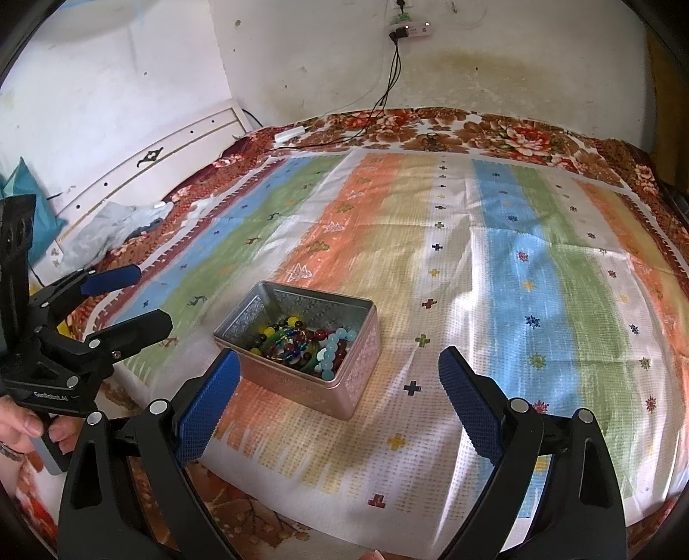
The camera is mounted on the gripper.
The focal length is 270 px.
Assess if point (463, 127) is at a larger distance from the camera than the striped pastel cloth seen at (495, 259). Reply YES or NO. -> YES.
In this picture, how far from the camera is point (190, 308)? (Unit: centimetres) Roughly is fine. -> I'd estimate 37 centimetres.
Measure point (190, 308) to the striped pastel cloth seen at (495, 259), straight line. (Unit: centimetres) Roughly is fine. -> It comes to 47 centimetres.
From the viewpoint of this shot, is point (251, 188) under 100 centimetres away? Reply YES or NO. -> YES.
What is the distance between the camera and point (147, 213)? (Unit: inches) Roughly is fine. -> Estimated at 28 inches.
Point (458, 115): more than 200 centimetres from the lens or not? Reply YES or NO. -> NO.
